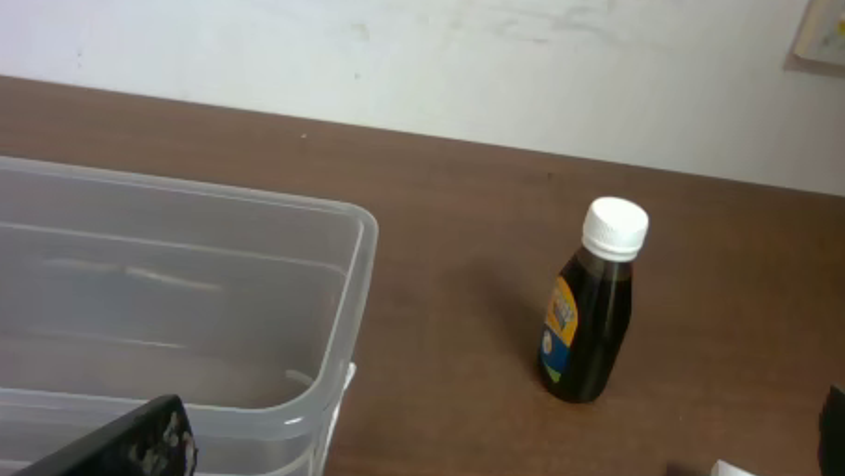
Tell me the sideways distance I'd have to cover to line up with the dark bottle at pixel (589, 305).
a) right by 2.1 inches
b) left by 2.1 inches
a)
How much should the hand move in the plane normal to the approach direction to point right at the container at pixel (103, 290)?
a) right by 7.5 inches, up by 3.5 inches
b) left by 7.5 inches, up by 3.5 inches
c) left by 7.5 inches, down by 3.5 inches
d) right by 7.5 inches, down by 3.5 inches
c)
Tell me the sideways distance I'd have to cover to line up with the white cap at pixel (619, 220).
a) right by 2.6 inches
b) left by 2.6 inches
a)
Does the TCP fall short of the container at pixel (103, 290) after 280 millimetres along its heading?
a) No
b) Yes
a)
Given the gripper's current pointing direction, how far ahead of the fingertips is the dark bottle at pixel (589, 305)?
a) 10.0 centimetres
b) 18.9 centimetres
b)
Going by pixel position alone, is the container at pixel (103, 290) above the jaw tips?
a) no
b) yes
b)
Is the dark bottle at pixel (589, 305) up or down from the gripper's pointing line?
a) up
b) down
b)
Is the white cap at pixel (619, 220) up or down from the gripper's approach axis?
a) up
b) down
b)
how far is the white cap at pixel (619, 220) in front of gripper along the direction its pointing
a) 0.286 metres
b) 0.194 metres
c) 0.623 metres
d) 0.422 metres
b)
